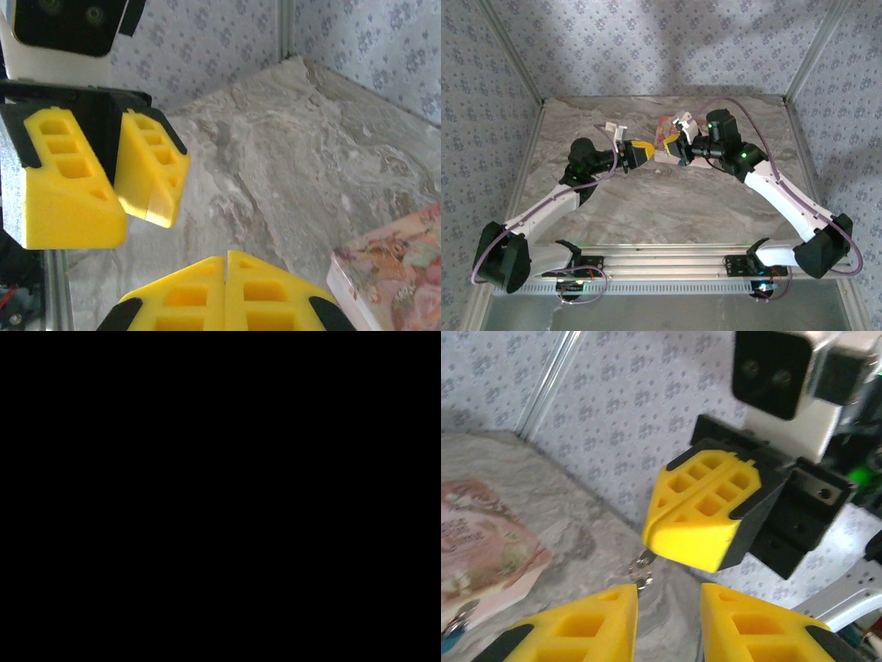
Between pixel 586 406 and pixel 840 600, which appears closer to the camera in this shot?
pixel 840 600

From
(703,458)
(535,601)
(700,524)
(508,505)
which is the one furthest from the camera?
(508,505)

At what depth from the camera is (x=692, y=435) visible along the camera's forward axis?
0.188m

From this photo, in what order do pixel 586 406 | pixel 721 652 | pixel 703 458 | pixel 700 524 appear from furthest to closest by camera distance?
pixel 586 406 > pixel 703 458 > pixel 700 524 > pixel 721 652

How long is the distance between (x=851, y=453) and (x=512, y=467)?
2.186 ft

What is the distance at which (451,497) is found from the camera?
1.154ft

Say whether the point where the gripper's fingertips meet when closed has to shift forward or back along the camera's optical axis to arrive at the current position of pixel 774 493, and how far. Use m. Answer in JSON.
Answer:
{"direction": "forward", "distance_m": 0.038}

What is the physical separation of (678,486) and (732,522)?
0.036 meters

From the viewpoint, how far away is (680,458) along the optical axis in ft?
0.484

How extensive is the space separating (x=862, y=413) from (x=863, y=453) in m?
0.042

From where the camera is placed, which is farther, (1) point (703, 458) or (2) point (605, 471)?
(2) point (605, 471)

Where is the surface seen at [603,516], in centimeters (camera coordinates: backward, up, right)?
(-71.2, -5.2, -16.0)

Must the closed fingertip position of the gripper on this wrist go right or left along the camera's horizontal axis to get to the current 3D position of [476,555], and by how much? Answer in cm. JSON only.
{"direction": "left", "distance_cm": 22.0}

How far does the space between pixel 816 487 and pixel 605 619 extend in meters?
0.133

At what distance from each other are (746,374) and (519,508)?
531mm

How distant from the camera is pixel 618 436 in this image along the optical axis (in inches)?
30.27

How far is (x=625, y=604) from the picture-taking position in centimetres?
7.5

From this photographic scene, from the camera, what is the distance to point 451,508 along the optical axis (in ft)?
1.111

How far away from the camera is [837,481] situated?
145 mm

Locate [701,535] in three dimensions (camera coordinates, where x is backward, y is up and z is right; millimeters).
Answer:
(-121, -17, 16)

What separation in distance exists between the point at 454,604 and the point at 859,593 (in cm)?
51.1

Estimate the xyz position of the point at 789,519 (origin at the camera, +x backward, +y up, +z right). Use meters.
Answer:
(-0.159, -0.013, 0.073)

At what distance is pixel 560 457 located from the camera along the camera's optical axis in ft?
2.712

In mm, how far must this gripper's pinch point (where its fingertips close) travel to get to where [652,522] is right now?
37

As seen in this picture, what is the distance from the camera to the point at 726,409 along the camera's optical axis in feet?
2.249

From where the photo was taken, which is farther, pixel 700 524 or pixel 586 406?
pixel 586 406

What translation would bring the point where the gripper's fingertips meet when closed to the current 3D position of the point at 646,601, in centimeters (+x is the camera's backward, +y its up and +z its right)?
(-46.1, -17.9, -4.0)
